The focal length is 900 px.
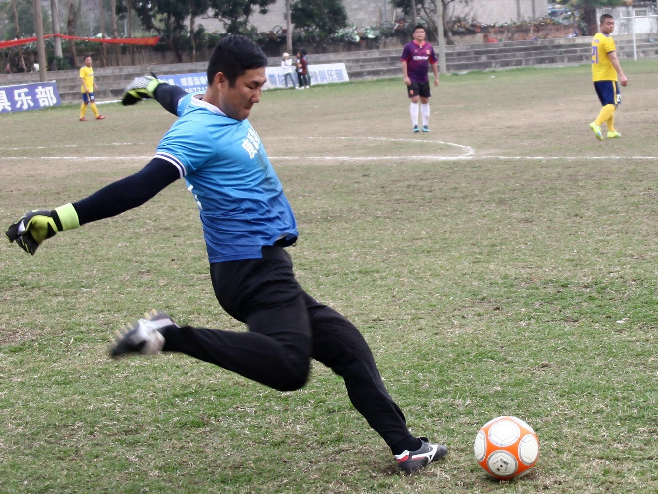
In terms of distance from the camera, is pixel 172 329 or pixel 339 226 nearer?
pixel 172 329

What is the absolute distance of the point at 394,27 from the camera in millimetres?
51864

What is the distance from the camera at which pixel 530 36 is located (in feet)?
179

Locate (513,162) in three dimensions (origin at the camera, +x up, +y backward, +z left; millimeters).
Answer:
(1193, -12700, -2609)

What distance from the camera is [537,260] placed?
7227 mm

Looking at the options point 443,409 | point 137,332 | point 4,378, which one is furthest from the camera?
point 4,378

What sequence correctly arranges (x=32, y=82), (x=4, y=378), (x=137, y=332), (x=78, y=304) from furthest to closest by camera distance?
1. (x=32, y=82)
2. (x=78, y=304)
3. (x=4, y=378)
4. (x=137, y=332)

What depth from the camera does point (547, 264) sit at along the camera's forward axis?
23.2 feet

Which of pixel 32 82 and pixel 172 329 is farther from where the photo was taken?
pixel 32 82

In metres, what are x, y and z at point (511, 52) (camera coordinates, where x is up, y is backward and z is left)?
(10.22, -47.27, -9.60)

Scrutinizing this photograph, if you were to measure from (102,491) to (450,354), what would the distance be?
86.4 inches

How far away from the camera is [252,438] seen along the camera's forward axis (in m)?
4.27

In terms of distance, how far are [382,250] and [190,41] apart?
38805 mm

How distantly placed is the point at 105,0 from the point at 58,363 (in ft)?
200

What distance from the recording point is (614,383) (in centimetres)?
451

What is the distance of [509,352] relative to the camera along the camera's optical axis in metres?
5.14

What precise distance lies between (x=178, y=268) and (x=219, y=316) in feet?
5.27

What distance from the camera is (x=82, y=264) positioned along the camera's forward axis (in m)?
8.13

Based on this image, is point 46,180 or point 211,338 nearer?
point 211,338

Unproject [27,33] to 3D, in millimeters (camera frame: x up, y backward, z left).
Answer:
(12709, -54484, 17951)

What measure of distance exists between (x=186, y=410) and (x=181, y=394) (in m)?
0.25

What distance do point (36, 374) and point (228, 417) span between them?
1.45m

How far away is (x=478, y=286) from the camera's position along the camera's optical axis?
6597 millimetres
